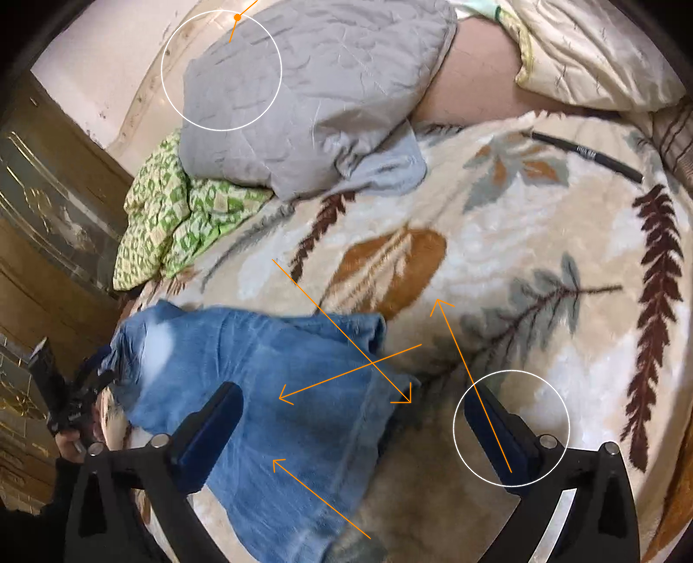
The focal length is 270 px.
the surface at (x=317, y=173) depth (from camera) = 28.9 cm
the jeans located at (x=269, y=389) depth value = 18.5 cm
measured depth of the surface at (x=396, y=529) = 11.8 cm
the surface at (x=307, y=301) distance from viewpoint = 25.7 cm
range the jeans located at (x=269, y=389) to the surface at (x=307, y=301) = 10.0 cm
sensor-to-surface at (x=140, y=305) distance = 59.6 cm
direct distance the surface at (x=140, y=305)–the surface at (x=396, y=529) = 80.9 cm
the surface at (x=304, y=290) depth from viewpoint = 26.7 cm
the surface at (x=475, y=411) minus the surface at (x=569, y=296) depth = -2.9 cm
